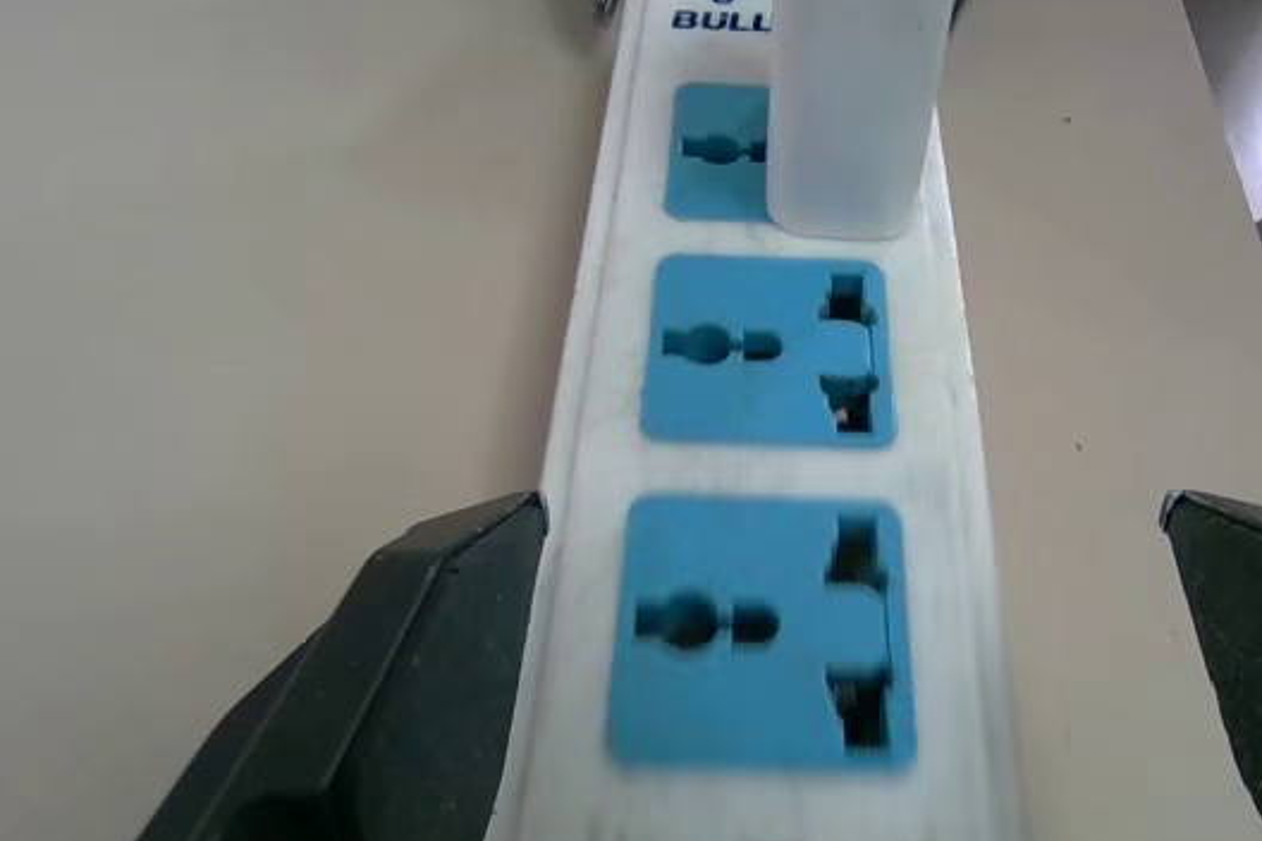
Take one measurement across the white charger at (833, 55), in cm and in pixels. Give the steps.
Actual size ≈ 2.1 cm
Opposite edges: (773, 54), (942, 59)
Size in the image = √((942 - 773)² + (59 - 54)²) = 169 px
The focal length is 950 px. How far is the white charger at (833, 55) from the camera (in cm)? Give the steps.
Depth = focal length · actual size / size in the image = 950 · 2.1 / 169 = 11.8 cm
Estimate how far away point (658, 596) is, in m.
0.108
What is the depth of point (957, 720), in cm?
10.3
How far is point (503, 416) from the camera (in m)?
0.160
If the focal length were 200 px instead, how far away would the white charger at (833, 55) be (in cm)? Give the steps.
Depth = focal length · actual size / size in the image = 200 · 2.1 / 169 = 2.5 cm
